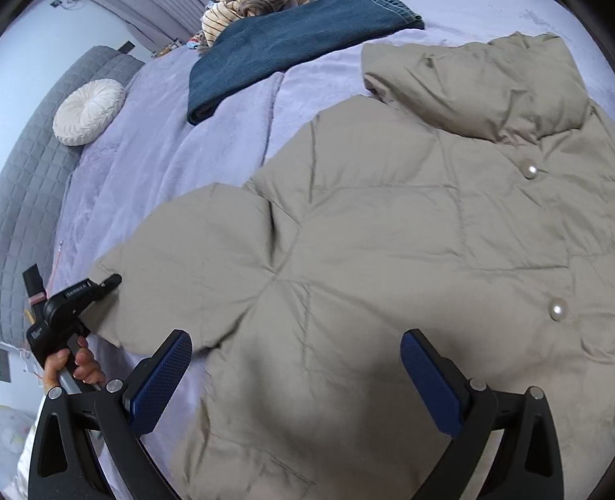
How far is the point at column 228, row 280 away from the point at column 375, row 406?
1) 22 cm
2) 11 cm
3) 15 cm
4) 33 cm
3)
Is the point at column 375, row 406 more distant from the camera than 6.9 cm?
1) Yes
2) No
1)
Is it more than 80 cm from the camera to the point at column 189, row 175?
1) No
2) Yes
1)
If you measured straight from the point at column 378, row 460 to the point at column 201, row 179 with a ruler, what would you get?
1) 36 cm
2) 54 cm
3) 16 cm
4) 24 cm
1)
How far is the point at column 444, row 374 to the point at column 265, row 351?
1) 29 cm
2) 6 cm
3) 13 cm
4) 62 cm
3)
depth check: the point at column 201, row 179 beyond the point at column 378, row 460?
1) Yes
2) No
1)
